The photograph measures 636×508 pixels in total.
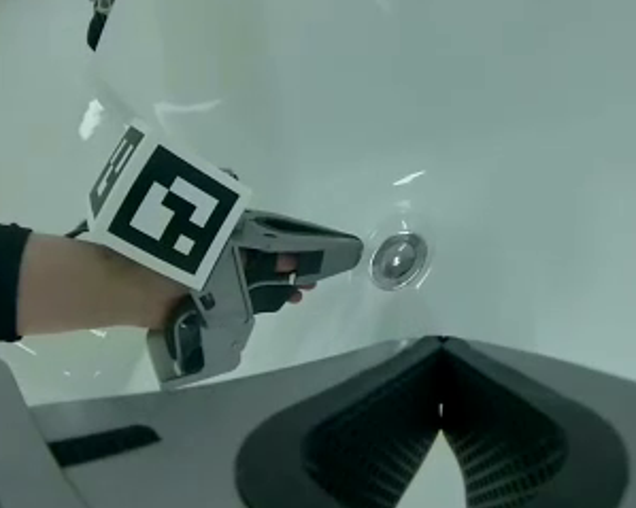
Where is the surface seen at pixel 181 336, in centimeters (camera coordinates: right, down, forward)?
(-8.7, 5.3, 21.7)

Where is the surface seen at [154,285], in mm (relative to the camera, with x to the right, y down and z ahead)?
(-98, 21, 202)

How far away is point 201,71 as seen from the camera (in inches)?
18.29

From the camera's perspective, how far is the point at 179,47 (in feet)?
1.490

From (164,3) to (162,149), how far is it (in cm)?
42.4

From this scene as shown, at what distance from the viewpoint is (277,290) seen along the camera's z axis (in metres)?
0.279

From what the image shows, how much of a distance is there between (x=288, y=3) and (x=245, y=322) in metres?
0.314

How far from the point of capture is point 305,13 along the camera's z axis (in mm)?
294

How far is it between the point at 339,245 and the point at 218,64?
0.353 meters

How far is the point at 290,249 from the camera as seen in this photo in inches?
9.21

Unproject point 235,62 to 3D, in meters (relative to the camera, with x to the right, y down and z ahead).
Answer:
(-0.129, -0.250, 0.410)

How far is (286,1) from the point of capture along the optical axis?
295 mm

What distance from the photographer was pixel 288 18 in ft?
1.020

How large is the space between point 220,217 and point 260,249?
0.156 feet

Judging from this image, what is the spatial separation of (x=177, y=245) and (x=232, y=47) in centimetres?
34.2

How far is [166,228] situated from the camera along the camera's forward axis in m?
0.171

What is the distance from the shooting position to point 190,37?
42.3 cm
